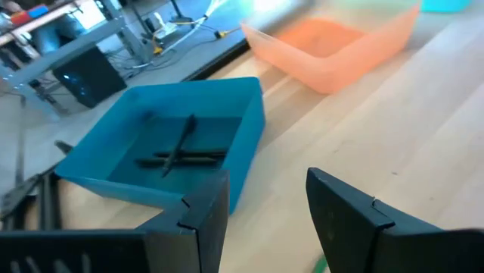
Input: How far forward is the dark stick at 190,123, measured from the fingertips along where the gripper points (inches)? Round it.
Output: 12 inches
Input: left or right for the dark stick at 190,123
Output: Left
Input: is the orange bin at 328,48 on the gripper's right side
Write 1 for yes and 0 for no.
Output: 1
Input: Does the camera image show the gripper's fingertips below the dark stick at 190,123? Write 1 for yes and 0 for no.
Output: 1
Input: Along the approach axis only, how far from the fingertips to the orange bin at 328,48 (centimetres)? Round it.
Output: 38 centimetres
